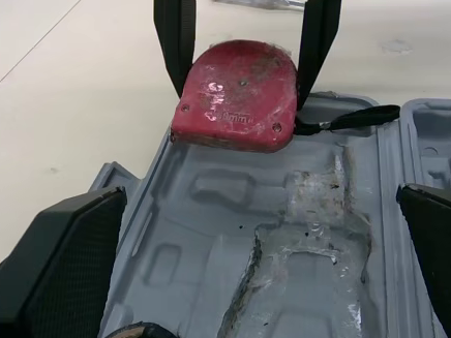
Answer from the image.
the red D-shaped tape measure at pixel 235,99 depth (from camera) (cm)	19.6
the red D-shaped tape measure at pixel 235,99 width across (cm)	5.6
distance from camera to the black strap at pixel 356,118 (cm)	22.3
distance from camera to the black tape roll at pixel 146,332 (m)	0.162
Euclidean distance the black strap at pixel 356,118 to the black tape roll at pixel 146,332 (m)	0.150
